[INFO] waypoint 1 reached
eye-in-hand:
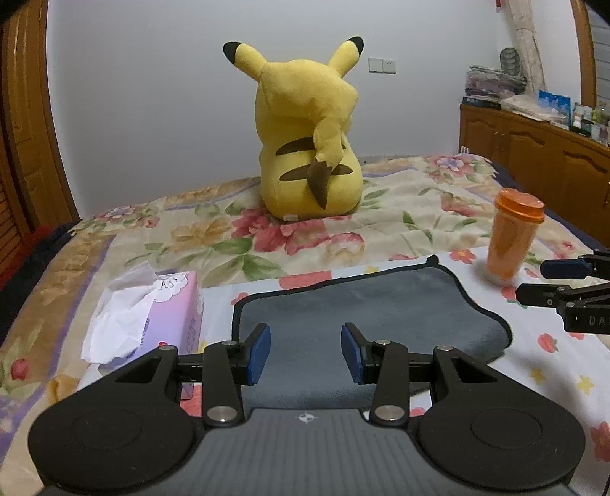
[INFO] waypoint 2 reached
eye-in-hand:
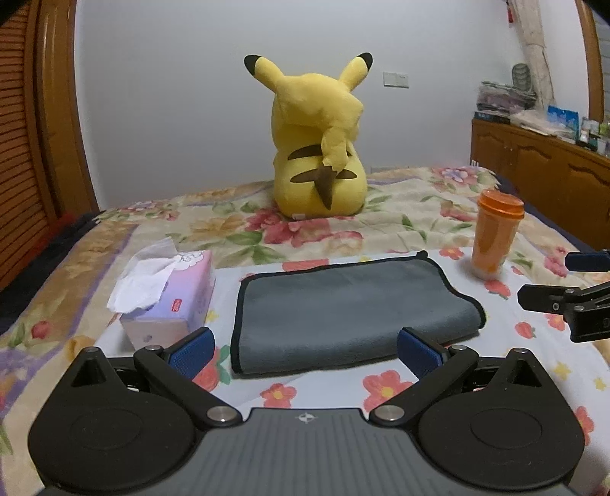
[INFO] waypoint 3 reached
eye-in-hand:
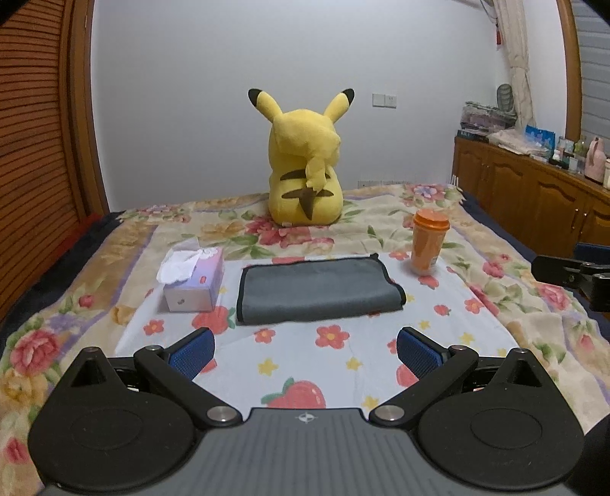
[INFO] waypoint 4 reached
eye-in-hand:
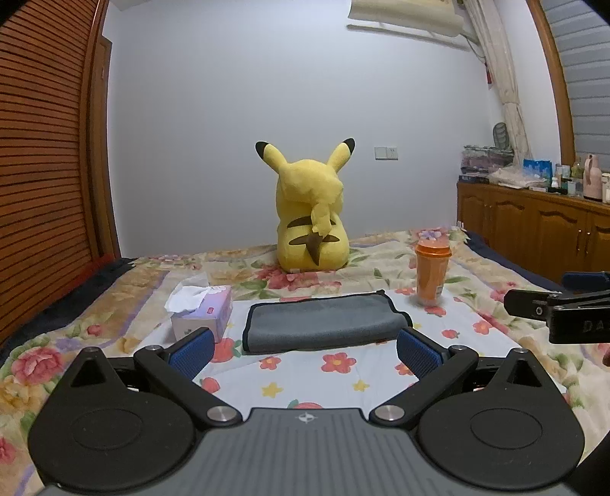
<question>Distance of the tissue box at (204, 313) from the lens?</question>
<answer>Its depth is about 48.0cm.</answer>
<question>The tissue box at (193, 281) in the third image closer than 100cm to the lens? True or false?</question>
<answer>True</answer>
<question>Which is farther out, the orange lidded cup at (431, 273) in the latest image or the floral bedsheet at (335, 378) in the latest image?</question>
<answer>I'd go with the orange lidded cup.</answer>
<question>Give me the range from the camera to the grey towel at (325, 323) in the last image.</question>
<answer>The grey towel at (325, 323) in the last image sits about 52.0cm away.</answer>
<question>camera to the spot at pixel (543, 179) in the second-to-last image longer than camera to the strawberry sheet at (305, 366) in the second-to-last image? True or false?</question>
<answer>True</answer>
